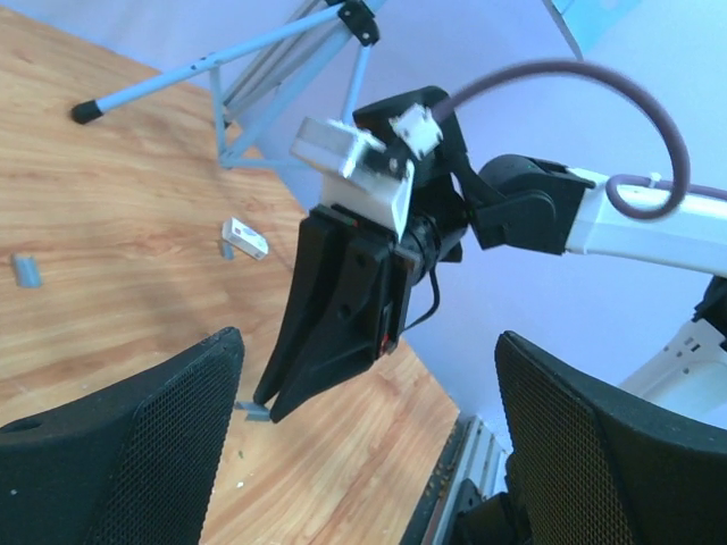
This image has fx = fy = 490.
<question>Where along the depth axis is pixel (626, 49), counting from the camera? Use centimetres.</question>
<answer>69.8 cm</answer>
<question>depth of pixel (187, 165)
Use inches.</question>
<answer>24.9 in</answer>
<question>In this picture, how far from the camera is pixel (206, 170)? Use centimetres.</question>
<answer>66.6 cm</answer>
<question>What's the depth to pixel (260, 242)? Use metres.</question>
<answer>0.606 m</answer>
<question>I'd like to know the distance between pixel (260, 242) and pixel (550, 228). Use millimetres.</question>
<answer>366 mm</answer>
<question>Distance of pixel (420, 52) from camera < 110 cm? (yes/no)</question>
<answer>Yes</answer>
